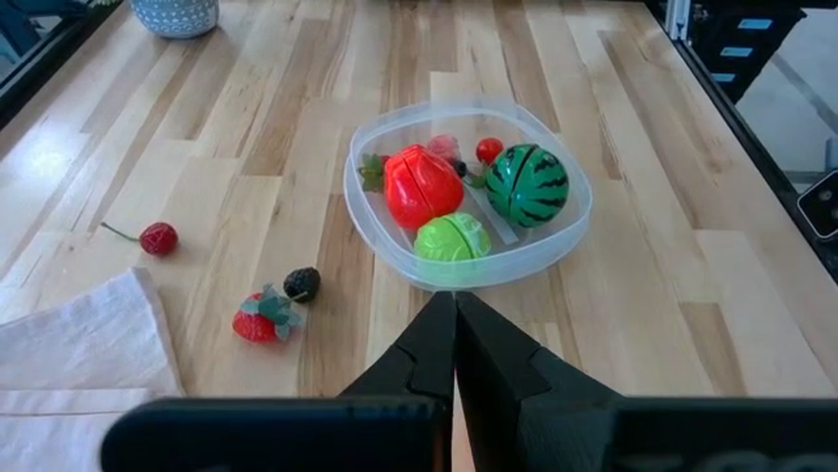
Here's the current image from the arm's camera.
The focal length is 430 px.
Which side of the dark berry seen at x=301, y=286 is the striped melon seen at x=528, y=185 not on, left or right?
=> left
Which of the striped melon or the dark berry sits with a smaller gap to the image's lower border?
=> the dark berry
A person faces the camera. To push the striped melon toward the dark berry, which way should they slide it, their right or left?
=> right
